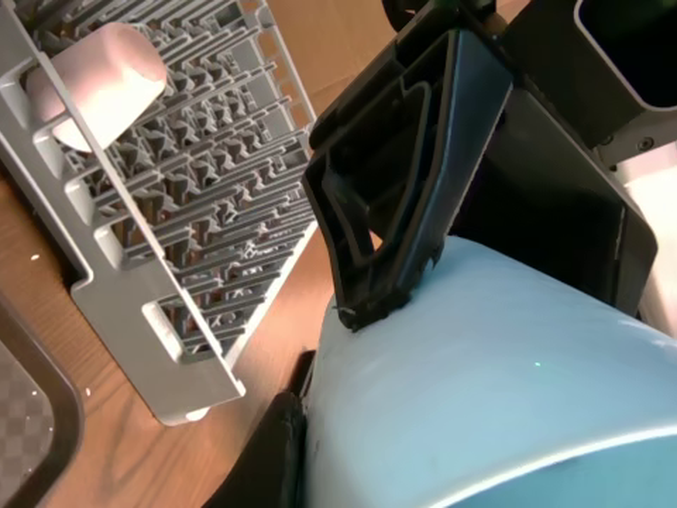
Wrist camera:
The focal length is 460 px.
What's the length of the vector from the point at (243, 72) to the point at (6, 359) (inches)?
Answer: approximately 21.3 in
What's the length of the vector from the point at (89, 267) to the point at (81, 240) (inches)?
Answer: approximately 0.9 in
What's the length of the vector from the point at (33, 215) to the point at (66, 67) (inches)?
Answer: approximately 4.9 in
